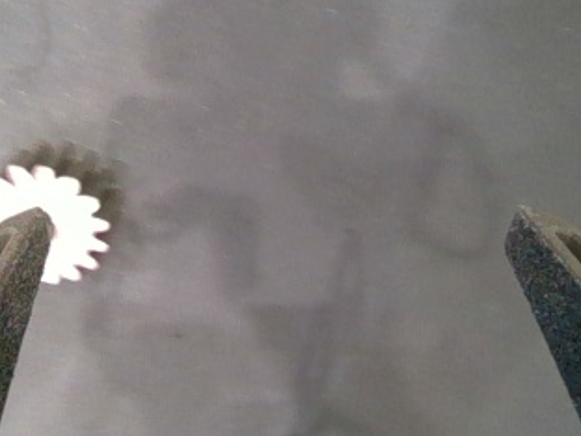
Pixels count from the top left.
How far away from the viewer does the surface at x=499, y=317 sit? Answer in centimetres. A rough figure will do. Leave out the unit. 29
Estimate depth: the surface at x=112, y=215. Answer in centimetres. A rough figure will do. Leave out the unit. 25
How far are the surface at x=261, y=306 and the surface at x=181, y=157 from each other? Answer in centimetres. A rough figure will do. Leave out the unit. 8
